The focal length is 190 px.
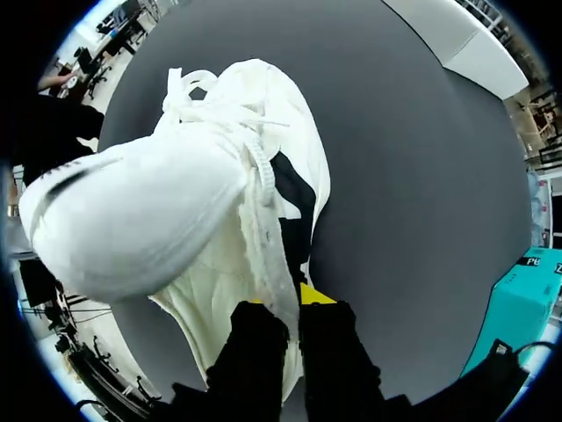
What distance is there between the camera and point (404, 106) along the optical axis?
0.167 m

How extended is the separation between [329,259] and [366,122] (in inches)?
5.82

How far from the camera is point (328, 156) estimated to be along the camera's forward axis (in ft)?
0.554

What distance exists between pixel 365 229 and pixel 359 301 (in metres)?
0.074

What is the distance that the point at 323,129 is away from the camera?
16.9 centimetres

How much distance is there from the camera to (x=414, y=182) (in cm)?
16.6

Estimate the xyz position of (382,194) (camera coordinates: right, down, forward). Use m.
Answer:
(0.087, -0.021, 0.167)

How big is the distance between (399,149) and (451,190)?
0.089 meters

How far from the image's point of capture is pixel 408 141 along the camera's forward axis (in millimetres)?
167

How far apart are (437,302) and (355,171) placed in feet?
0.643

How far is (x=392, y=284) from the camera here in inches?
6.49

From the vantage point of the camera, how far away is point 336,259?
168 mm

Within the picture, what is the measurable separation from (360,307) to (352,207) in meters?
0.104

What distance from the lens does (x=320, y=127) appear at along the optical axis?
0.169 metres

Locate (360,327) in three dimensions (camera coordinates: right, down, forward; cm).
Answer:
(7.2, 12.1, 16.5)

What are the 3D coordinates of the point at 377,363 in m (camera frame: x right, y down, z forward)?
(0.107, 0.189, 0.163)

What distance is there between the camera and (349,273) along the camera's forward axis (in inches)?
6.57

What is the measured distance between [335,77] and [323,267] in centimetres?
21.4
